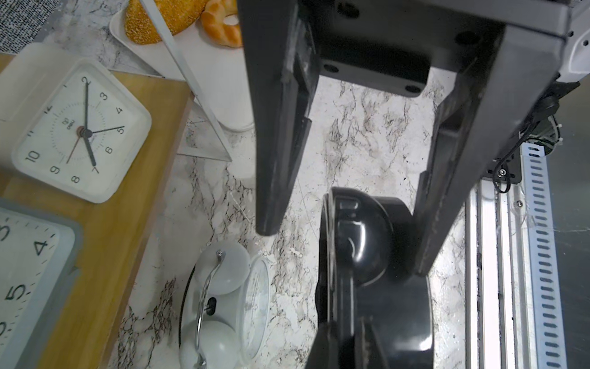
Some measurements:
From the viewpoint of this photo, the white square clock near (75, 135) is 23.7 cm away.
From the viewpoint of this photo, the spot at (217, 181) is 44.8 cm away.
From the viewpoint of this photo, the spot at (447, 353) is 36.7 cm away.
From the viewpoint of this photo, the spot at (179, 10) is 49.5 cm away.
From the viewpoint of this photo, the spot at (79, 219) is 27.1 cm away.
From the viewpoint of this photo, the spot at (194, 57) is 50.9 cm away.
